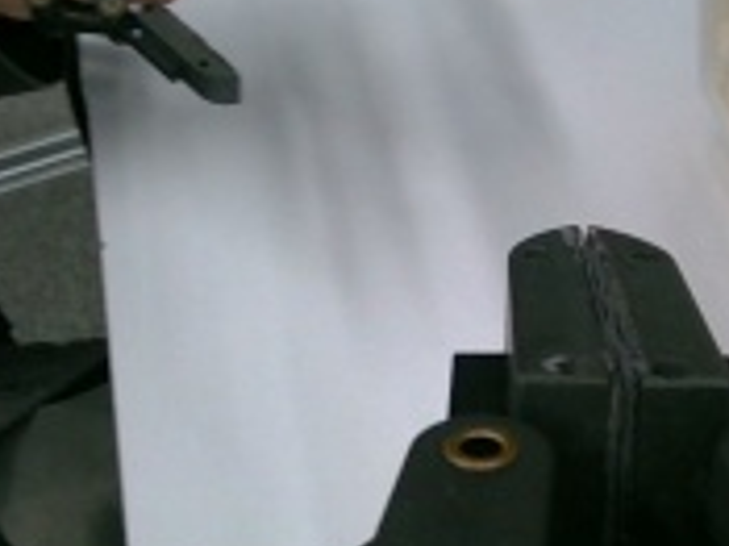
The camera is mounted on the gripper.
farther of the spot at pixel (364, 418) and the spot at pixel (451, 102):
The spot at pixel (451, 102).
the spot at pixel (85, 435) camera range:
496 mm.
closest to lens, the spot at pixel (385, 27) or the spot at pixel (560, 339):
The spot at pixel (560, 339).
the spot at pixel (539, 189) z distance from camera:
412 mm.
spatial distance the spot at pixel (560, 339) to the spot at pixel (364, 418):
296 mm.
